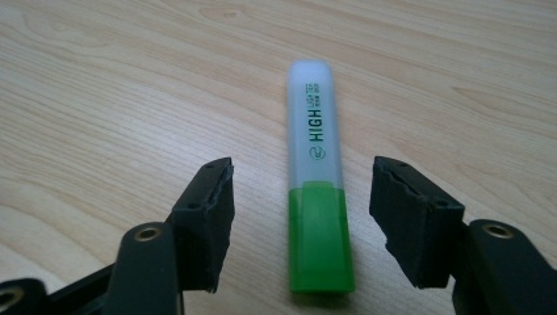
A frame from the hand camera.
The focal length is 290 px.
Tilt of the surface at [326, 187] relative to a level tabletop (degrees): 4 deg
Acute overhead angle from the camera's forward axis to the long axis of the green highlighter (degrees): 0 deg
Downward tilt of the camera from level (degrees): 59 deg
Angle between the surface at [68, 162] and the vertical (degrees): 90 deg
